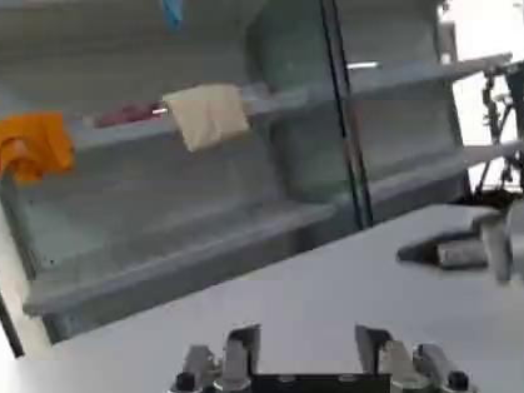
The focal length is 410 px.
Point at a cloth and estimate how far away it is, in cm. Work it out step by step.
Pixel: (25, 143)
Edges: (17, 117), (35, 180)
Span in pixels = sqrt((35 - 17)^2 + (180 - 117)^2) = 66 px
Actual span: about 14.8 cm
Distance from the camera = focal length * actual span / span in pixels = 410 * 14.8 / 66 = 91.9 cm
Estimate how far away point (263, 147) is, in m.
1.592
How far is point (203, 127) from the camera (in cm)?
111.7
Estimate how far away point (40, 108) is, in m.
1.288
